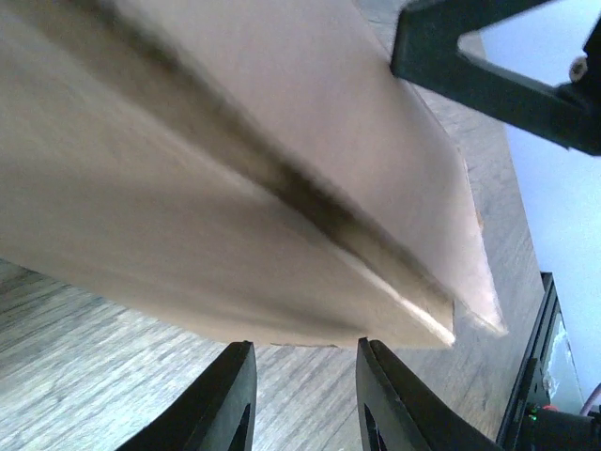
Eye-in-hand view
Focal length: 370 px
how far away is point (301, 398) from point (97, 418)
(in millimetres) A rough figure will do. Best guess: 99 millimetres.
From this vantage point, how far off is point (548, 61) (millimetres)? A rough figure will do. The camera is 520 millimetres from point (548, 61).
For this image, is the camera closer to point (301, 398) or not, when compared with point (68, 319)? nope
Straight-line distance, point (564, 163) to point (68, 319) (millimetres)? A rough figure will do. Just about 655 millimetres.
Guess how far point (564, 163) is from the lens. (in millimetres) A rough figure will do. Depth: 553 millimetres.
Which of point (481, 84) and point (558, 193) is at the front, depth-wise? Closer: point (481, 84)
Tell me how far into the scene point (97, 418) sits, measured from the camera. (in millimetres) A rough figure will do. Maybe 124 millimetres.
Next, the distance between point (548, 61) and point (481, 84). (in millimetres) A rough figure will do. Somewhere around 561 millimetres.
